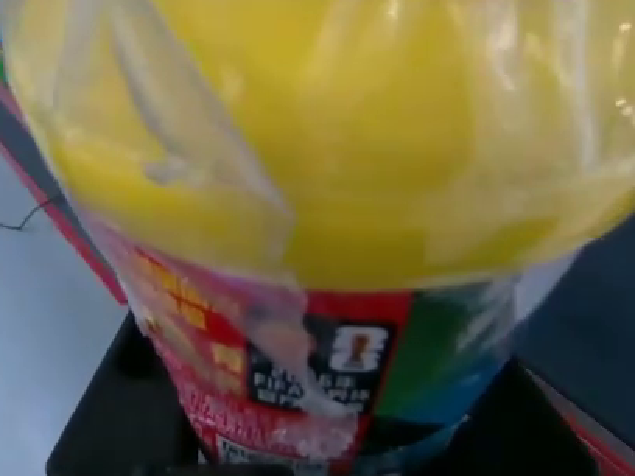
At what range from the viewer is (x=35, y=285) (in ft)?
4.324

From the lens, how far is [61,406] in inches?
44.98

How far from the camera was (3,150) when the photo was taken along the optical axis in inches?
60.50

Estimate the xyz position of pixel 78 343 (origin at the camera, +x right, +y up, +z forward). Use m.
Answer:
(-0.605, -0.268, 1.226)

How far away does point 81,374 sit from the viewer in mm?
1180

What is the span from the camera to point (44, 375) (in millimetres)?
1187

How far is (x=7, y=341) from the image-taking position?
4.053 ft

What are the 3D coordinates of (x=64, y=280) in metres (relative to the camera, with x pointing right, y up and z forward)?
(-0.689, -0.118, 1.318)

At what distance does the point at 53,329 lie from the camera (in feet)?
4.089

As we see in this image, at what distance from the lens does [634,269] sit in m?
0.325

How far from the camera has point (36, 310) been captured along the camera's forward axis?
1.278 meters
